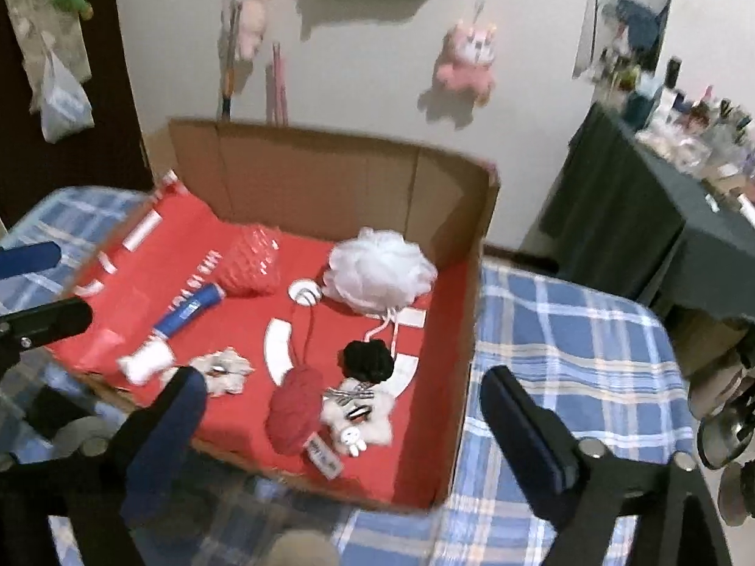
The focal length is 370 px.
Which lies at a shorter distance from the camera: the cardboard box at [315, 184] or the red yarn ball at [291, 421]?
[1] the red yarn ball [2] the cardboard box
1
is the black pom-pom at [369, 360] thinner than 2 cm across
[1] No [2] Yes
1
